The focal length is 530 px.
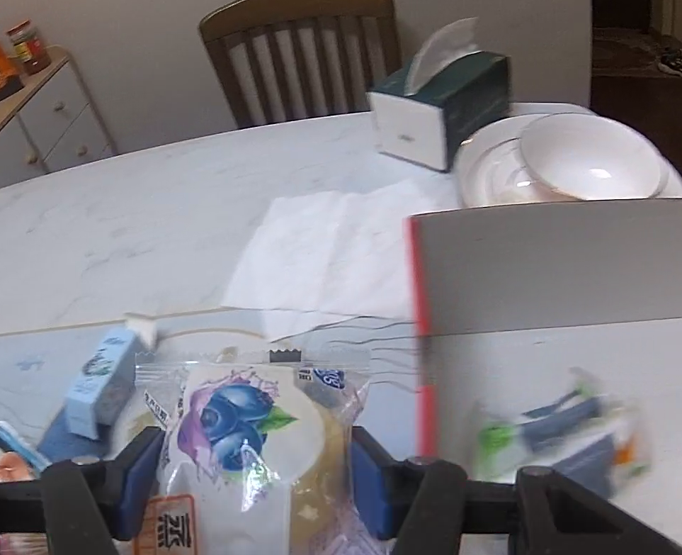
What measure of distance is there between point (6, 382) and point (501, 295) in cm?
41.7

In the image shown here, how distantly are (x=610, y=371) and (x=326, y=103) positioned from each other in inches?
41.39

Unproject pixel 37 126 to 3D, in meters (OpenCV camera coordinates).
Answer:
(-0.646, -0.344, 0.981)

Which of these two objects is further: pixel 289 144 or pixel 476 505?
pixel 289 144

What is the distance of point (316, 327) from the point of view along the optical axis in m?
0.390

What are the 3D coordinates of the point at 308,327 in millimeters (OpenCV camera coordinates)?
(-24, 37, 391)

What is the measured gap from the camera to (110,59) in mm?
1145

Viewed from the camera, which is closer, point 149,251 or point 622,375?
point 622,375

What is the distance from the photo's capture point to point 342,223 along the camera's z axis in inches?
18.18

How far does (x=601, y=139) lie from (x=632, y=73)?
2310 millimetres

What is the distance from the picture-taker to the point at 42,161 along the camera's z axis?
995mm

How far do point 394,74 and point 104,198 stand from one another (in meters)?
0.363

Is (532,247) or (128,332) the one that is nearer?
(532,247)

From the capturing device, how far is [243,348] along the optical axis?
1.271 feet

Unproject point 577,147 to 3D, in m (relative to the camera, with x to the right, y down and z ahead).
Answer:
(0.187, -0.102, 0.376)

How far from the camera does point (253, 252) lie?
46.0 cm

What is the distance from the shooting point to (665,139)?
1748 mm

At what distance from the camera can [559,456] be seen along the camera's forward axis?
0.235m

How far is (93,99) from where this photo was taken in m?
1.220

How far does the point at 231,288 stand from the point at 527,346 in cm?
24.0

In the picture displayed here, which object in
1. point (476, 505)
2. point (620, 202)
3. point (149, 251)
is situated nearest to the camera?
point (476, 505)

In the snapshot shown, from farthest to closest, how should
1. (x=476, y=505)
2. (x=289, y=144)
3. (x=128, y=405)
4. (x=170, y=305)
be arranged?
(x=289, y=144) → (x=170, y=305) → (x=128, y=405) → (x=476, y=505)
